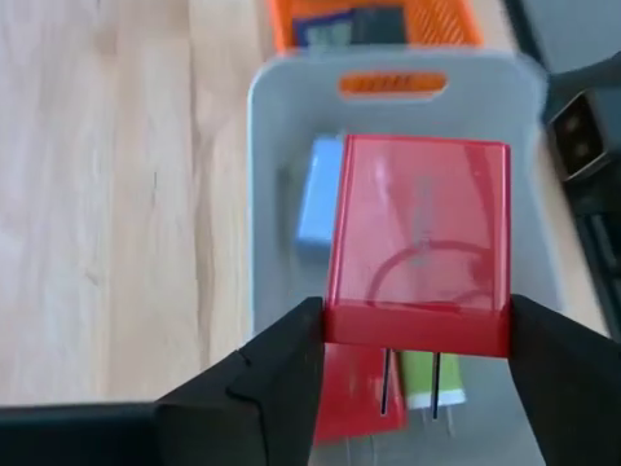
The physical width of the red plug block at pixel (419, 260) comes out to 4.1 centimeters.
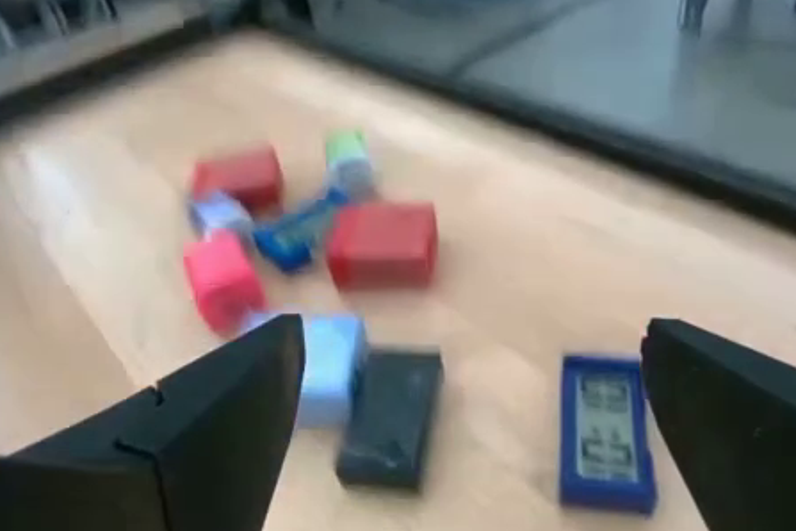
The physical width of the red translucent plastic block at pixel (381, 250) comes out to 6.0 centimeters.
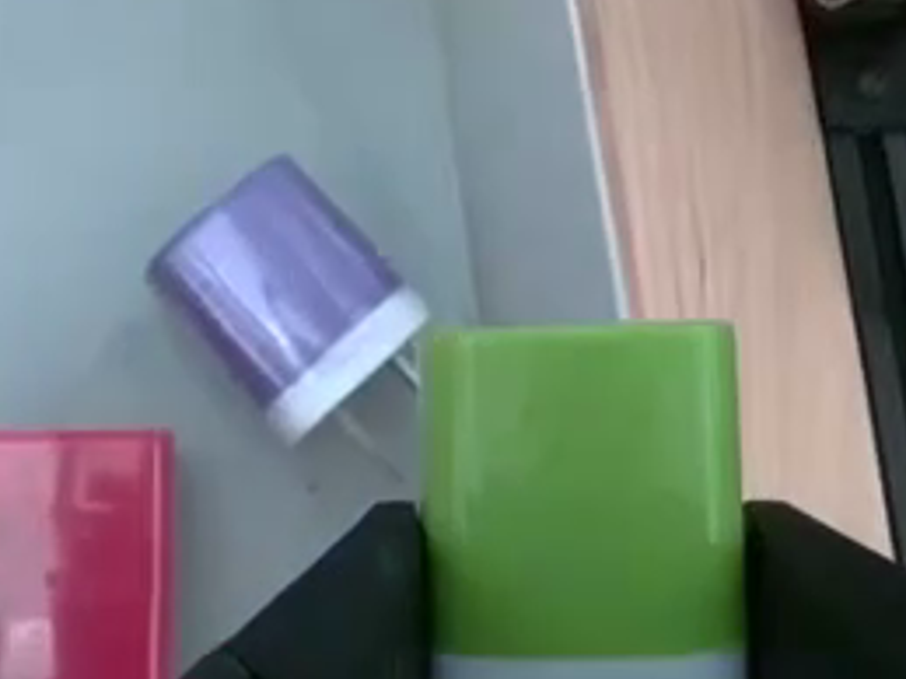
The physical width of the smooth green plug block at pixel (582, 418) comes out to 2.7 centimeters.
